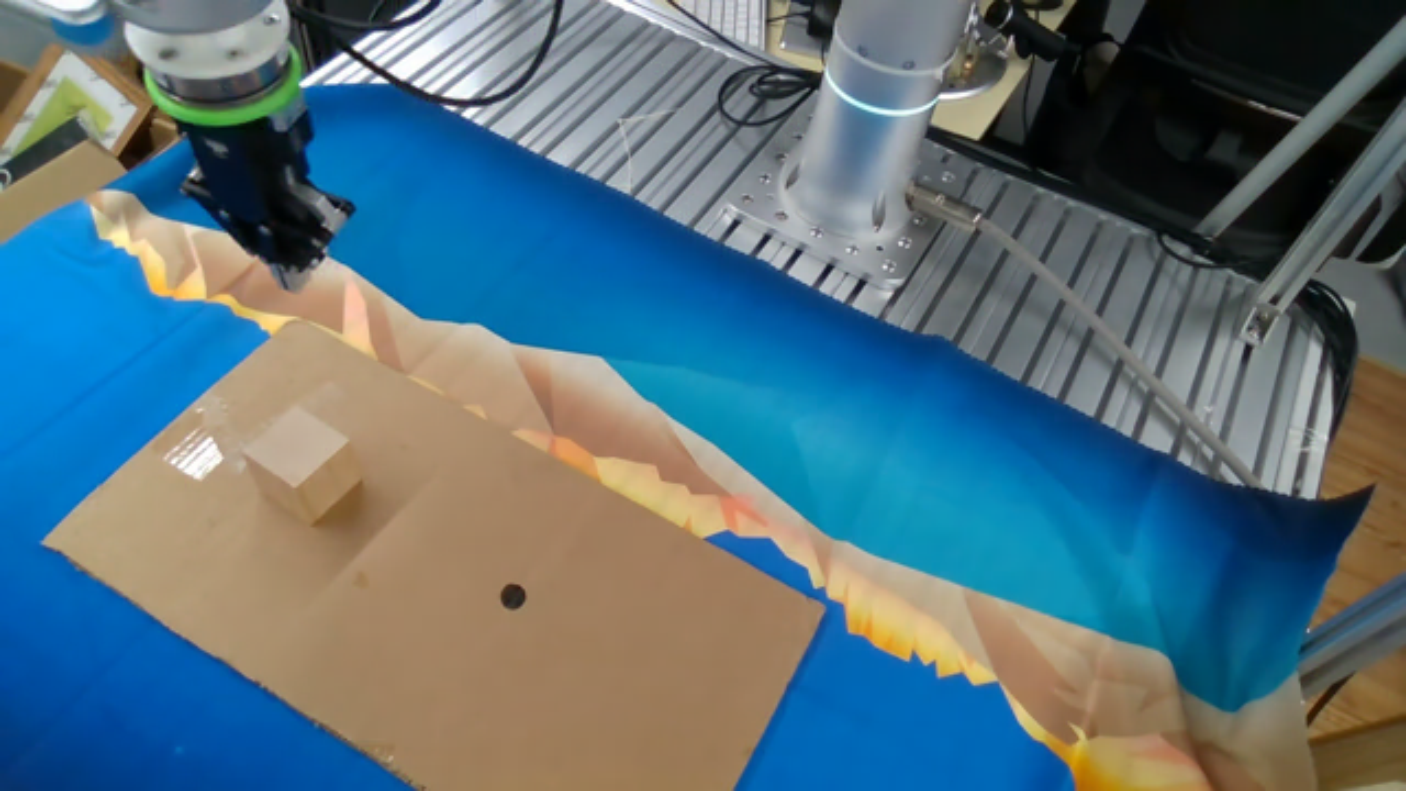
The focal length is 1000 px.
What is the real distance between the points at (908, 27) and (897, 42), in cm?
1.9
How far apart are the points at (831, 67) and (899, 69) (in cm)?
8.6
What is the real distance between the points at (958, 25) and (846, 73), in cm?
11.7
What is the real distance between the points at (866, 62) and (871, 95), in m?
0.036
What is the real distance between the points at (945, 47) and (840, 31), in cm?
10.6
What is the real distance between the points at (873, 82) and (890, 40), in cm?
5.0
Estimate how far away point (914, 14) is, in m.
0.931
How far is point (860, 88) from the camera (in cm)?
101.0
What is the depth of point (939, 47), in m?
0.967
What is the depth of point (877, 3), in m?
0.941
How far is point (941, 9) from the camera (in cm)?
92.9
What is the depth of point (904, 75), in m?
0.984
